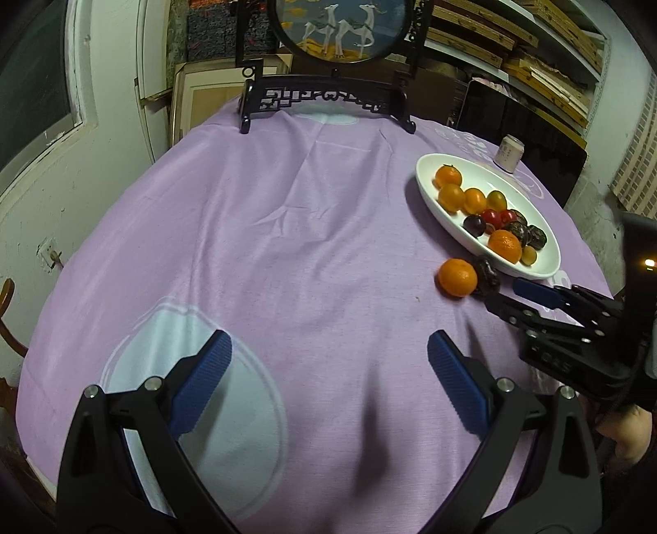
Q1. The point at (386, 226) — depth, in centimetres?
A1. It's roughly 26.4 cm from the lens.

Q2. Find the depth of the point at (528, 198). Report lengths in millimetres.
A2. The point at (528, 198) sits about 408 mm away.

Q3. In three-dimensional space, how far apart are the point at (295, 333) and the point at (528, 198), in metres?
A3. It comes to 0.547 m.

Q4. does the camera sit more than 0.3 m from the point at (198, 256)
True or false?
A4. false

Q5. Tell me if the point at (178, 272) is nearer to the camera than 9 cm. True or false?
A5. false

